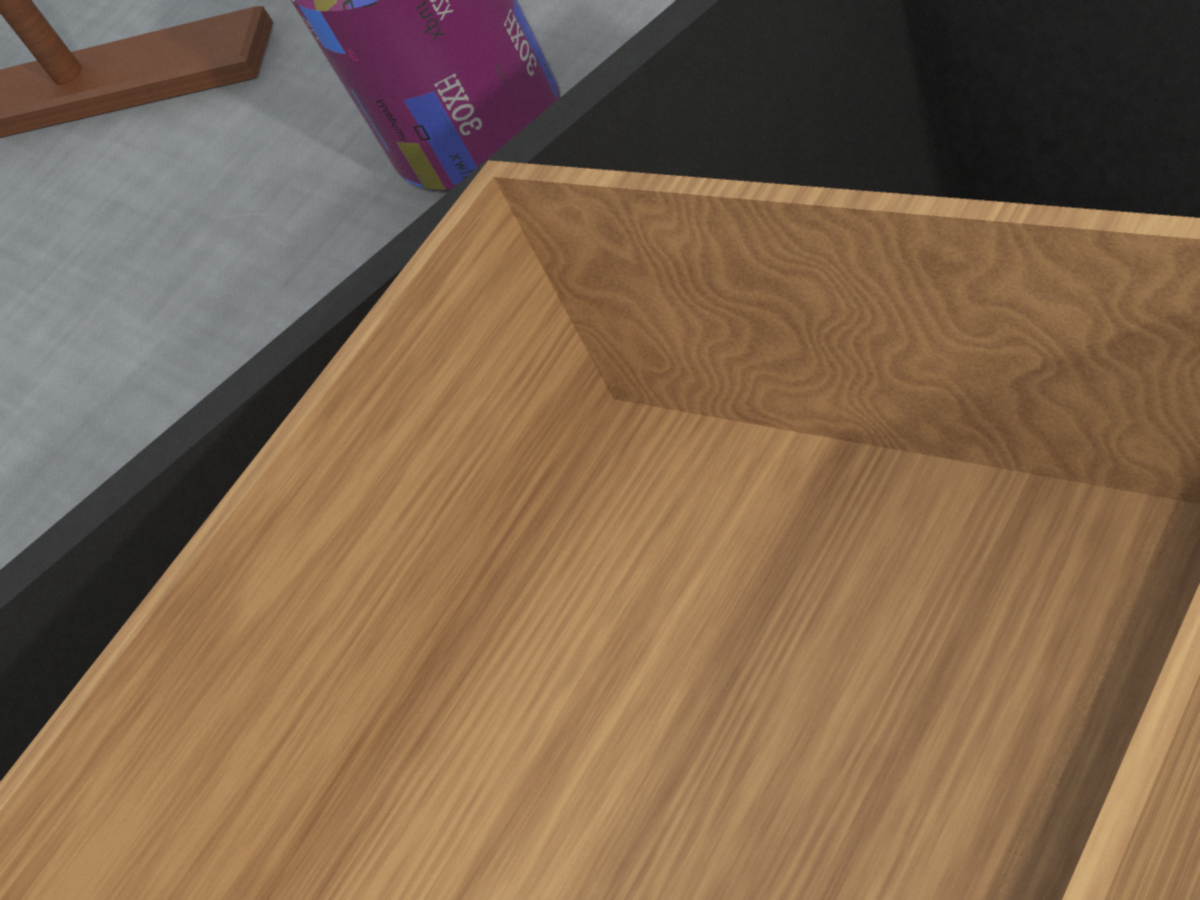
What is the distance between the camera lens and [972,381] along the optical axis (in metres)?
0.31

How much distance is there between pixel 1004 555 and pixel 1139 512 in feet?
0.08

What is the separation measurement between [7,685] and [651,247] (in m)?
0.16

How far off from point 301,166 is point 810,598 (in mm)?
332

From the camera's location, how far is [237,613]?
305 millimetres

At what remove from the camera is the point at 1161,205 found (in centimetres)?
39.2

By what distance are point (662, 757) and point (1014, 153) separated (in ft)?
0.64

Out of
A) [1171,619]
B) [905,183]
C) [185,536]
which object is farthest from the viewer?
[905,183]

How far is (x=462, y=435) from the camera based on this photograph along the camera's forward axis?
34.4cm

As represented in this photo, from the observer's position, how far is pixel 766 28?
1.282ft

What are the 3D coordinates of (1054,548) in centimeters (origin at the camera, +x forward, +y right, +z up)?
(31.1, 8.1, -1.7)

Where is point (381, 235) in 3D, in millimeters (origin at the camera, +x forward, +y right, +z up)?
(561, -70, 69)

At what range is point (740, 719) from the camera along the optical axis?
31.2cm

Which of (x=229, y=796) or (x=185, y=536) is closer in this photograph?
(x=229, y=796)

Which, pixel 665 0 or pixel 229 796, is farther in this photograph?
pixel 665 0

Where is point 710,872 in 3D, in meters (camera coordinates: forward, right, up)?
(0.293, 0.018, -0.071)

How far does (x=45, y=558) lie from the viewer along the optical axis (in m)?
0.35

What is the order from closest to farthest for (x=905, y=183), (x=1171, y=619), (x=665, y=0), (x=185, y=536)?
(x=1171, y=619)
(x=185, y=536)
(x=905, y=183)
(x=665, y=0)

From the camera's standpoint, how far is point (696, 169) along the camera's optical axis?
40.0 cm

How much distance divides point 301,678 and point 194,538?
0.120 feet

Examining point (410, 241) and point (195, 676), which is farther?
point (410, 241)

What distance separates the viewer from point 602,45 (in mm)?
579

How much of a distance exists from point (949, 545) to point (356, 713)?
0.379ft
